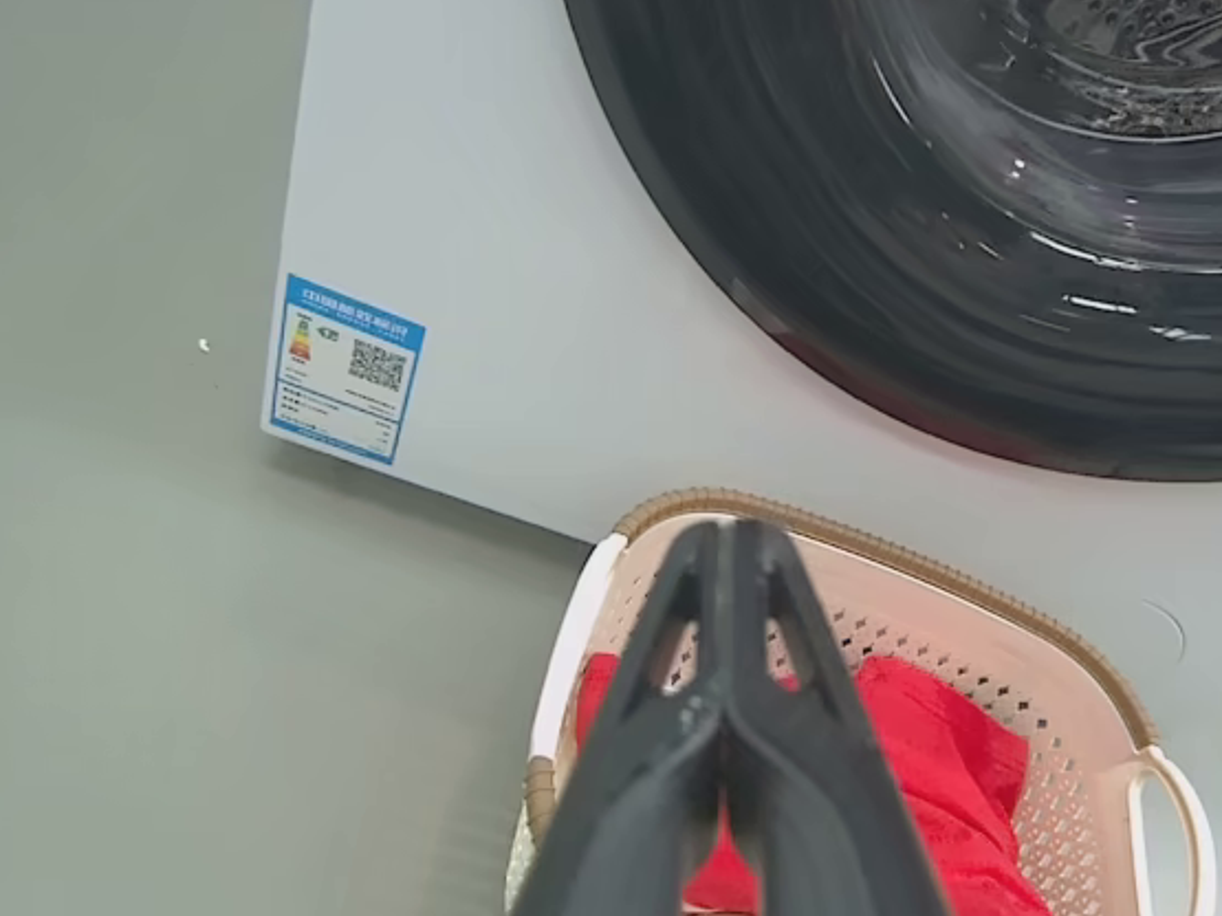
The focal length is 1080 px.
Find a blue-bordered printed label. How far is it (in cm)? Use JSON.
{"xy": [351, 346], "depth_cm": 53.9}
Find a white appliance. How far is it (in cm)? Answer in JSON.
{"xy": [516, 357], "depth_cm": 53.2}
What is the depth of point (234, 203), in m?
0.740
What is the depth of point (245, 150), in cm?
77.9
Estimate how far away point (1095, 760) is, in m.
0.552
